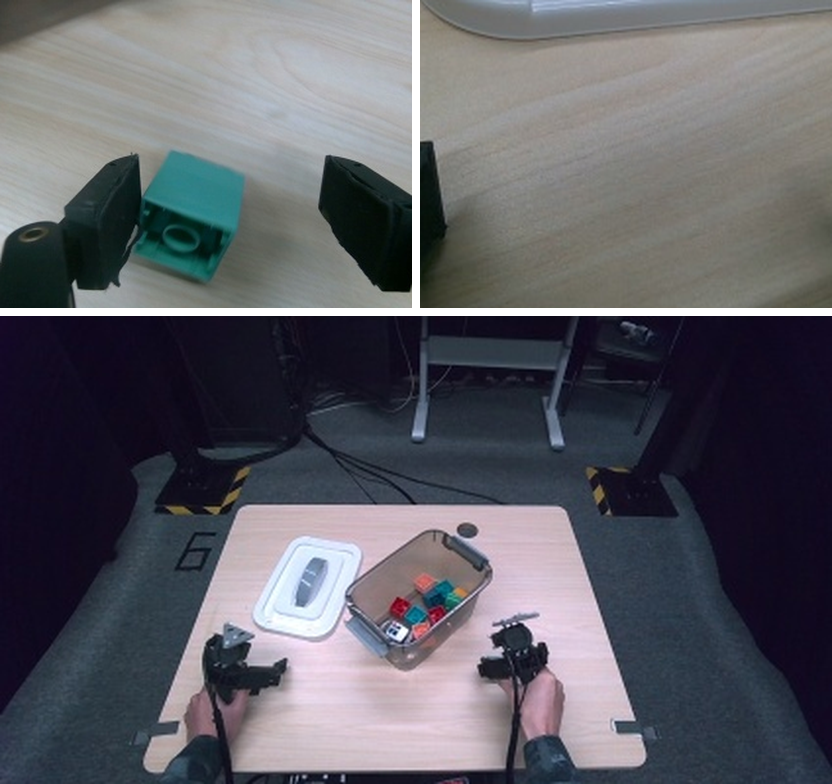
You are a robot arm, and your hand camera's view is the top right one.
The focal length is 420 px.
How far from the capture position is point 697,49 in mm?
119

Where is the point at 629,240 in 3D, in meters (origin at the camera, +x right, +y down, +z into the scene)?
(0.001, 0.020, 0.097)

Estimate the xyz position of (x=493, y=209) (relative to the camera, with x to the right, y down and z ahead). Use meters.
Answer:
(-0.032, 0.013, 0.098)

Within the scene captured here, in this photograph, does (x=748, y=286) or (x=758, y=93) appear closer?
(x=748, y=286)

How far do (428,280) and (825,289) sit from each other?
8.8cm

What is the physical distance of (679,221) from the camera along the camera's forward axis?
0.10m

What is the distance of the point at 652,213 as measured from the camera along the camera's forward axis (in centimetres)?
10.0

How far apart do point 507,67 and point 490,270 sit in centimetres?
5.5

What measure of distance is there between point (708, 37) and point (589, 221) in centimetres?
6.4

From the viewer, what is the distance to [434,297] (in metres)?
0.09

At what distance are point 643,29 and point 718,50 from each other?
22 mm

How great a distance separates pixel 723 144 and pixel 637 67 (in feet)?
0.10

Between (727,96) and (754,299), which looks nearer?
(754,299)

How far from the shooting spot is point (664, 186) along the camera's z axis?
0.10m

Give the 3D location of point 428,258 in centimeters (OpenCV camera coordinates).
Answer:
(-4.5, 2.4, 9.3)

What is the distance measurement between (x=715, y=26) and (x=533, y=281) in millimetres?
87

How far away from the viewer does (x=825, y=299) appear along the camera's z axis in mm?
94

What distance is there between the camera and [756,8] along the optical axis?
0.12 m

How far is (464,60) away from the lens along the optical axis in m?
0.12

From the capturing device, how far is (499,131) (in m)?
0.11
